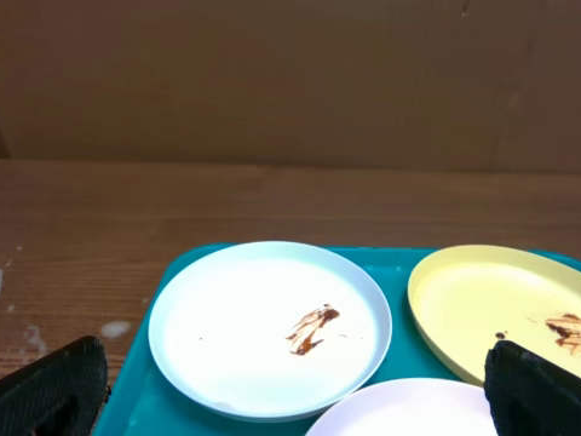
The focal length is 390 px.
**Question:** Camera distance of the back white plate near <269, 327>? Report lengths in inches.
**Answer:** 12.5

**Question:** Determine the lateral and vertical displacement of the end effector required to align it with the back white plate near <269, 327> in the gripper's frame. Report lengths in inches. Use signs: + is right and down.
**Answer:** [-0.8, 5.8]

